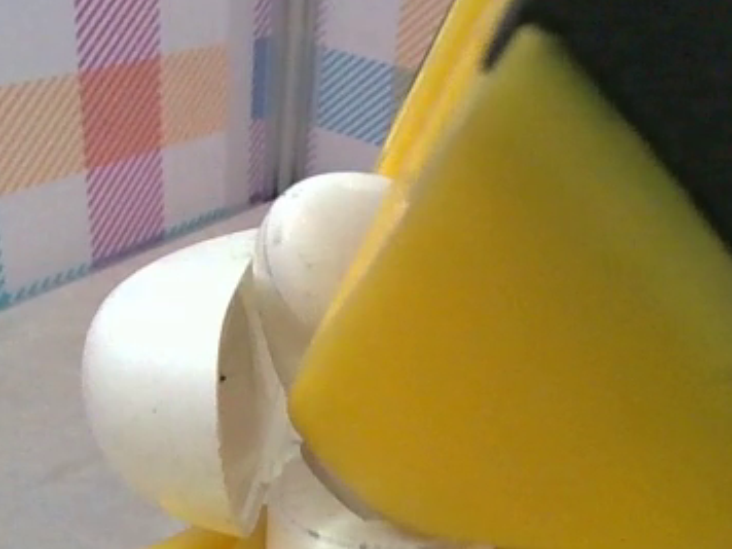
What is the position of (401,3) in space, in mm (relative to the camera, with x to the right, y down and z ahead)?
(35, -265, 780)

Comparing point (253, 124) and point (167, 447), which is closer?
point (167, 447)

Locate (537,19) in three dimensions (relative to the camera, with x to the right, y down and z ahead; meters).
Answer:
(0.007, -0.010, 0.032)

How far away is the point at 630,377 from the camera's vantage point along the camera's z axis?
3.9cm

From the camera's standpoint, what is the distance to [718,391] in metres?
0.04

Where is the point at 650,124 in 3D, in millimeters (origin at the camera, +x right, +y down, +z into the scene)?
(12, -6, 33)

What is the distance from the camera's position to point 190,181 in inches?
32.20

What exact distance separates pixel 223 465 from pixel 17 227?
664 millimetres

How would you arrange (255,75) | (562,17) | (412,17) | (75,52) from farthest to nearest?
(255,75) → (412,17) → (75,52) → (562,17)

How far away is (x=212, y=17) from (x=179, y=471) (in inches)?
29.93

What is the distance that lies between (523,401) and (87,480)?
492 millimetres

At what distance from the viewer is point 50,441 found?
0.52 meters

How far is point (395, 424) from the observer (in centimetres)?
5.2

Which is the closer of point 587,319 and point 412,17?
point 587,319

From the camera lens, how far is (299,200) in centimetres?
6.6

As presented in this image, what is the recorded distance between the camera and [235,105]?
2.735 feet

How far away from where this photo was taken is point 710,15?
32mm

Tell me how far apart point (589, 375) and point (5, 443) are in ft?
1.76

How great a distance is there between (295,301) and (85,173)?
2.247 feet

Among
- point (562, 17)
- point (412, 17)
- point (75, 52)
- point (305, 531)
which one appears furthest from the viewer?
point (412, 17)

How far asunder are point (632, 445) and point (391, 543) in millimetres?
26

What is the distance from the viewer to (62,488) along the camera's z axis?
48.1 centimetres

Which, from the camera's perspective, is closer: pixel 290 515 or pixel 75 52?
pixel 290 515
